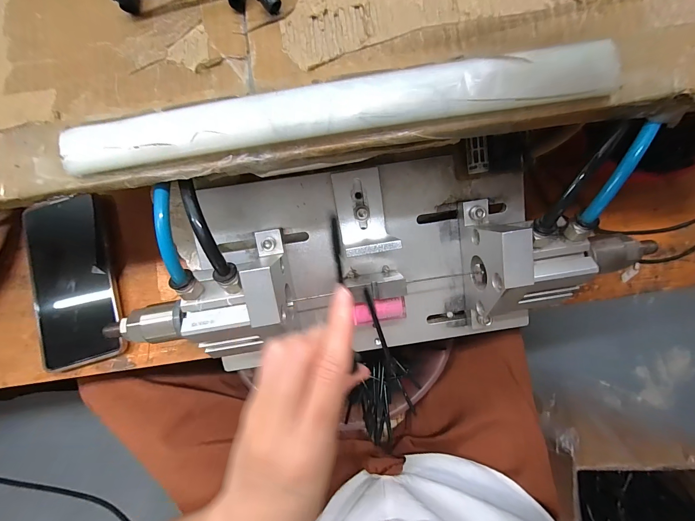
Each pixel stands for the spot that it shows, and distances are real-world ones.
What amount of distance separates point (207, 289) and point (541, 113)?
22.5cm

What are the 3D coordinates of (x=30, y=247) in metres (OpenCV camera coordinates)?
(-0.319, -0.013, 0.306)

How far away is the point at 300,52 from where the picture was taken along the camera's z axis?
17.4 cm

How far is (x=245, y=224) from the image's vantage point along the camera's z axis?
25.0cm

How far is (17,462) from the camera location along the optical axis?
1.108 metres

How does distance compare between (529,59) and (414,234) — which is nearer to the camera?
(529,59)

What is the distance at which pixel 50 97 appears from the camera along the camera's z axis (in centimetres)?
17.8

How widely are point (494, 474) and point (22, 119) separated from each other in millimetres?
522

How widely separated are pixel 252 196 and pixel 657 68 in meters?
0.262

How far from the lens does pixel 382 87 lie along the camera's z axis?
15.3 cm

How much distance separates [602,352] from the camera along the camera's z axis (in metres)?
0.986

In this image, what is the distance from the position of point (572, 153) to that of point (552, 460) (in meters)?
0.527

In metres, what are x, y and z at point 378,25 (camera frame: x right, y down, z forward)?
(0.018, -0.134, 0.173)

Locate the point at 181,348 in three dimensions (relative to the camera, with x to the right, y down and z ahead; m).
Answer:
(-0.163, 0.086, 0.298)

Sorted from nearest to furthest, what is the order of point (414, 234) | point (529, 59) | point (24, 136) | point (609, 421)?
point (529, 59) → point (24, 136) → point (414, 234) → point (609, 421)

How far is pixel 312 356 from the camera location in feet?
0.507

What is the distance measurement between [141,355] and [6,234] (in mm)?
197

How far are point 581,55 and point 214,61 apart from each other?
0.643 ft

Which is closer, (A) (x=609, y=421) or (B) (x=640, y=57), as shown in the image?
(B) (x=640, y=57)

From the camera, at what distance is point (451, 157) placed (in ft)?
0.808

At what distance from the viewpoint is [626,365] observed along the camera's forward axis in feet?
3.078

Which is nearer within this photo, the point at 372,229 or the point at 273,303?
the point at 273,303

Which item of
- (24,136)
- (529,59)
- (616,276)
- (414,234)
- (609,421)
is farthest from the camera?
(609,421)
